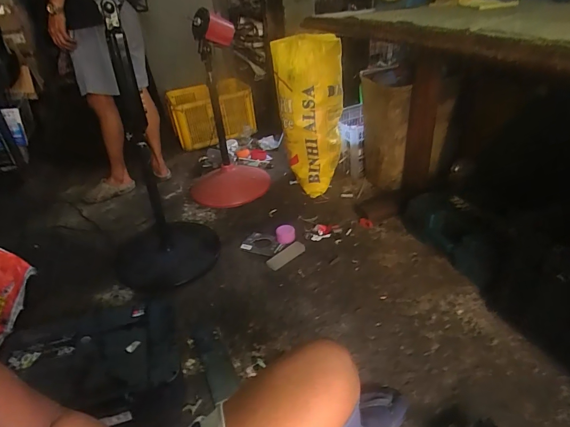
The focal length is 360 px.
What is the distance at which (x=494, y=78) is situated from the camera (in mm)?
1325

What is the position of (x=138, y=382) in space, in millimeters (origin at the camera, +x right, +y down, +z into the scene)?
(-333, 383, 815)

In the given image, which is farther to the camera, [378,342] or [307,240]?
[307,240]

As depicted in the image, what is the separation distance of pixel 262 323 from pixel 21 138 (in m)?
2.07

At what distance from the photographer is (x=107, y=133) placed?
5.769ft

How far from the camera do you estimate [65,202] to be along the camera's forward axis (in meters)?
1.83

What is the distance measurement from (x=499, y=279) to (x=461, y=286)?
108 mm

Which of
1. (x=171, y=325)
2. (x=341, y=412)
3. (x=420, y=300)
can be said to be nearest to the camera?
(x=341, y=412)

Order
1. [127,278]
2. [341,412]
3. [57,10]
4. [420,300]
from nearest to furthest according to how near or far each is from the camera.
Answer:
[341,412] < [420,300] < [127,278] < [57,10]

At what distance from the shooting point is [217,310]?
3.762 feet

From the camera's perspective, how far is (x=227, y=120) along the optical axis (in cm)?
238.1

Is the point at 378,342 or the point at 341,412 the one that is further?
the point at 378,342

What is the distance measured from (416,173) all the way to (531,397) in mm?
924

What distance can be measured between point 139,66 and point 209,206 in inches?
31.58

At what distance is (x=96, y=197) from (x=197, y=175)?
516 millimetres

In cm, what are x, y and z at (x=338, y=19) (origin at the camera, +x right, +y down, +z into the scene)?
(18.8, -68.9, 127.4)

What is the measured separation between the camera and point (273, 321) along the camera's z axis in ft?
3.62

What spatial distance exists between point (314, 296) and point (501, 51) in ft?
2.68

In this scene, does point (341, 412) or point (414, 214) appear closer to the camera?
point (341, 412)

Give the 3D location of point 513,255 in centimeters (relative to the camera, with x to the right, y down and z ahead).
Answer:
(66.8, 12.4, 105.1)

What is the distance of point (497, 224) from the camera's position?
1.08 metres

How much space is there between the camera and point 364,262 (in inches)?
49.33

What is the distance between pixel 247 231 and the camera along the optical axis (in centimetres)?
142.0
